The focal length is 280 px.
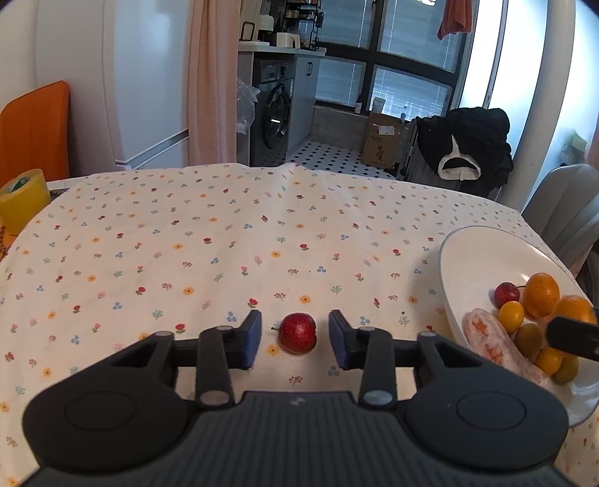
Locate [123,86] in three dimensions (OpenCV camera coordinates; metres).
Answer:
(-0.477, -0.452, 0.556)

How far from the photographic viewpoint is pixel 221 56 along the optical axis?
2.697ft

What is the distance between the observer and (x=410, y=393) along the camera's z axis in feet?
0.47

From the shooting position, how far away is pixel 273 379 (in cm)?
14.7

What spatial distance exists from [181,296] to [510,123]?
5.120ft

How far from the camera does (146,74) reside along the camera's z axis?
617mm

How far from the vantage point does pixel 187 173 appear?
1.074 feet

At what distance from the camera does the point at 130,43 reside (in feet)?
1.63

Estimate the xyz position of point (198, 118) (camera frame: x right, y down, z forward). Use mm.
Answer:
(-372, -501, 923)

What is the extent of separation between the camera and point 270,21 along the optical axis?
58.02 inches

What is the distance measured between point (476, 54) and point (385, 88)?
97.7 cm

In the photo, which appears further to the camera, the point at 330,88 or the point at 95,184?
the point at 330,88

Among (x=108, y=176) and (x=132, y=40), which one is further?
(x=132, y=40)

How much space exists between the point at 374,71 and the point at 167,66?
2.12m

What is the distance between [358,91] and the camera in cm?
229.2

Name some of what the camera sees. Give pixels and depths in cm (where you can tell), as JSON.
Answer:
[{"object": "white plate", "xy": [472, 255], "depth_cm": 21.2}, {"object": "small red fruit", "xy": [298, 333], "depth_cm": 15.2}, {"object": "grey chair", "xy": [565, 210]}, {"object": "flowered cloth", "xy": [225, 232], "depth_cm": 23.9}, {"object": "yellow tape roll", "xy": [23, 199]}]

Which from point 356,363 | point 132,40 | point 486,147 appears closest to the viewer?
point 356,363

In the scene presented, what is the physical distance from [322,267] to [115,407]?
0.19m
